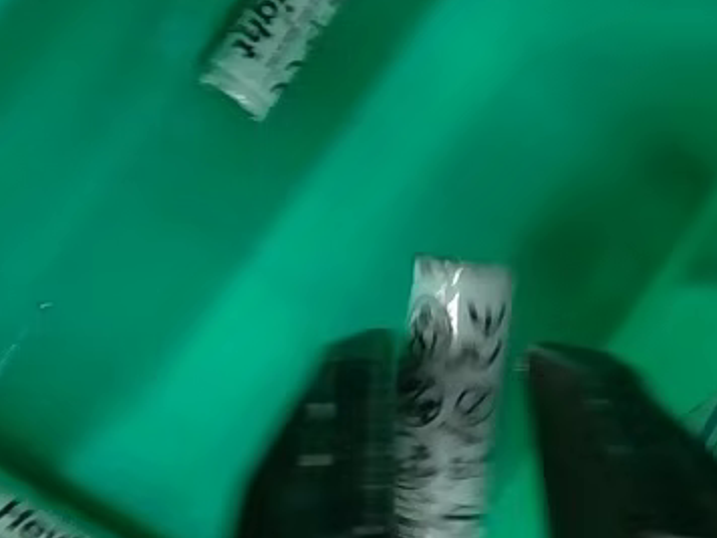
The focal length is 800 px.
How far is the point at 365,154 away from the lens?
172mm

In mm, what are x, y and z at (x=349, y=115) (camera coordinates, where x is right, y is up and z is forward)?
(-2, 32, 171)

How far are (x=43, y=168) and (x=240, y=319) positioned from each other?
0.05 metres

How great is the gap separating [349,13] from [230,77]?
31 mm

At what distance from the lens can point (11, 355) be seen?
0.525ft

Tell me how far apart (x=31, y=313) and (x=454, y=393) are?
9.0cm

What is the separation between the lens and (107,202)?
0.16m

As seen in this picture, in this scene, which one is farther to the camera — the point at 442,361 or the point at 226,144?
the point at 226,144

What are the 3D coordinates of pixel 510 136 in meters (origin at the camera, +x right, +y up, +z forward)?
(0.033, 0.029, 0.175)

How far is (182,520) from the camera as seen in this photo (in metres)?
0.17

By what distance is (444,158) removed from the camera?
0.17 metres

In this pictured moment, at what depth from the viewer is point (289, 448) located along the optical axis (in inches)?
3.11

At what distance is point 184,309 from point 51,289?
0.084 feet

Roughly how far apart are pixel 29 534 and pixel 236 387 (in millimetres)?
49

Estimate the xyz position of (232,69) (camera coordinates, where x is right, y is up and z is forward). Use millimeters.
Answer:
(-24, 37, 157)

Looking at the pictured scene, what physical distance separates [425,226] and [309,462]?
4.06 inches

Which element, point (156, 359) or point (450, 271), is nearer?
point (450, 271)

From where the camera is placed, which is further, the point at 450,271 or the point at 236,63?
the point at 236,63

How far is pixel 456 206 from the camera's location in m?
0.17

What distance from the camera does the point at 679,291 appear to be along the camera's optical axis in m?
0.17

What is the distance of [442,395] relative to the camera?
0.12m
